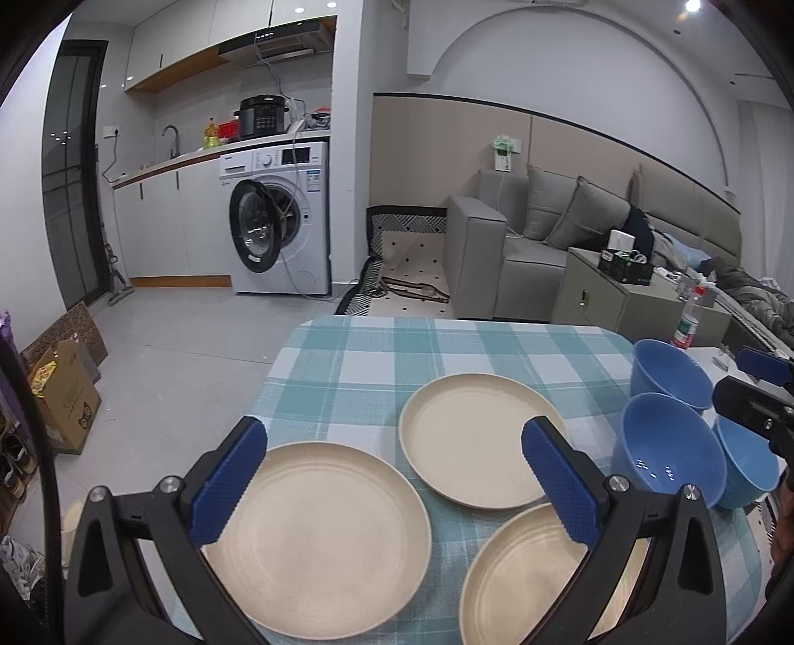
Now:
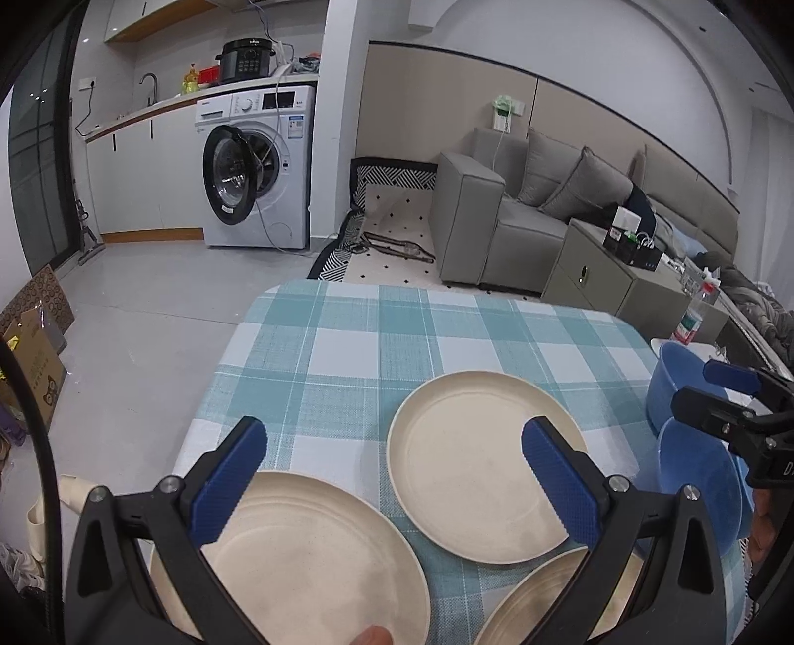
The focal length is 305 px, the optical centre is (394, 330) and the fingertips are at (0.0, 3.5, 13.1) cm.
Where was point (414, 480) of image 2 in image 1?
[422, 452]
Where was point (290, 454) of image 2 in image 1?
[325, 437]
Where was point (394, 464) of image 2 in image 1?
[406, 441]
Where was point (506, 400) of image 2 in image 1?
[497, 396]
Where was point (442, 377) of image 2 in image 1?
[442, 379]
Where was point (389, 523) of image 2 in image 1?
[404, 481]
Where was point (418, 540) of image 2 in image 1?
[425, 495]
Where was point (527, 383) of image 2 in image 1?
[516, 382]
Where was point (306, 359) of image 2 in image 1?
[337, 372]
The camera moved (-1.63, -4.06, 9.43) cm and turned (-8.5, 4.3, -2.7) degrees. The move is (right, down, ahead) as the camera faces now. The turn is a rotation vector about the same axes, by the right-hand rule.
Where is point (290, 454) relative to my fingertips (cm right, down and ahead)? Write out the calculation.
In image 1: (325, 437)
Lens distortion: too large to triangulate
Estimated depth ≈ 24.0 cm
Right of the camera ≈ -9.2 cm
Down from the camera ≈ 10.9 cm
Offset = (right, down, depth) - fingertips = (-9.2, 10.9, 24.0) - (0.0, 3.5, 13.1) = (-9.2, 7.4, 10.9) cm
Between the fingers? no
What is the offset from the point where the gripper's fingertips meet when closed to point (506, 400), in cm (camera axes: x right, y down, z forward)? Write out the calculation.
In image 1: (497, 396)
Lens distortion: small
With the camera's turn undone = (497, 396) rotated by (8.5, -4.3, 2.7) degrees = (468, 353)
Parallax in y = 353 - 400 = -47 px
Pixels from centre = 353 - 330 = 23 px
Depth = (focal length · move down - pixels from centre · move ahead) / parallax = (305 · (-4.06) - 23 · 9.43) / (-47) = (-1238.3 - 216.89) / (-47) = -1455.19 / (-47) = 31.0 cm
Right of the camera ≈ 12.2 cm
Down from the camera ≈ 7.7 cm
Offset = (right, down, depth) - fingertips = (12.2, 7.7, 31.0) - (0.0, 3.5, 13.1) = (12.2, 4.2, 17.9) cm
Between the fingers? no
